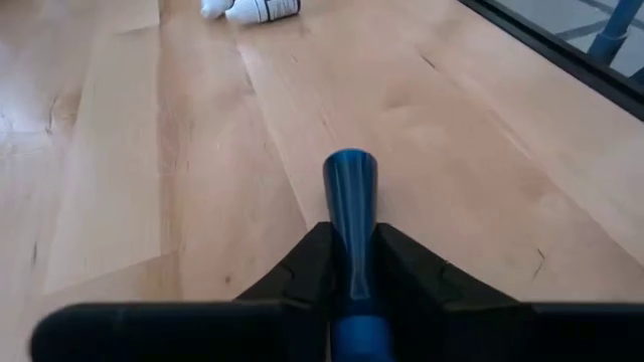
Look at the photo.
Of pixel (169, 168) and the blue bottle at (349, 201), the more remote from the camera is pixel (169, 168).
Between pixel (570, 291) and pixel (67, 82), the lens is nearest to pixel (570, 291).
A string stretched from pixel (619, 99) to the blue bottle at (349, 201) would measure 11.9 cm.
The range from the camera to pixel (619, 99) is 12.7 cm.
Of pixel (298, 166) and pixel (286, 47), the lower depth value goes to pixel (298, 166).
